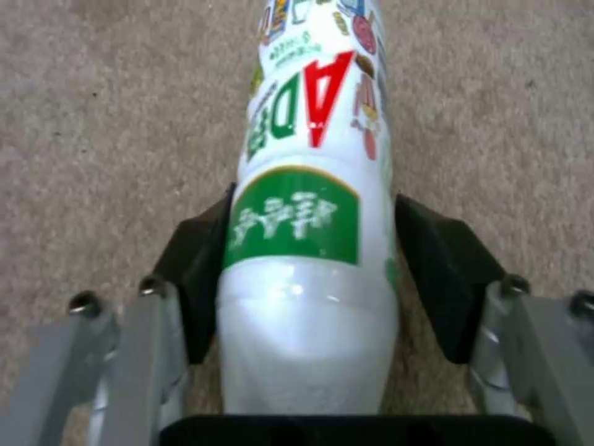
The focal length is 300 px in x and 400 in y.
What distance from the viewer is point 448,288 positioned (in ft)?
0.300

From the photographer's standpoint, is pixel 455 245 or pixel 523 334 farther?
pixel 455 245

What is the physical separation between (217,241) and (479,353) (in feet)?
0.274

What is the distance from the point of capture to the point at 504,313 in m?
0.077

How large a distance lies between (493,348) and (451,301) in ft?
0.046

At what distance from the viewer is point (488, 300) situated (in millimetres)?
79

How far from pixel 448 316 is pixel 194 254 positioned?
0.079m

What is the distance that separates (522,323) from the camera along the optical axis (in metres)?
0.071

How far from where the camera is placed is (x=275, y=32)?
11.9cm

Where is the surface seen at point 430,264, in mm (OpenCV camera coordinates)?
(45, 10, 102)

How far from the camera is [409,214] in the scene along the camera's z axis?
11.6 centimetres

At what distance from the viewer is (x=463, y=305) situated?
3.36 inches

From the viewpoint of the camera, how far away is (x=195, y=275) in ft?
0.289

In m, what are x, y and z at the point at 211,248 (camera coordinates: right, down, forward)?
(-0.028, 0.006, 0.098)
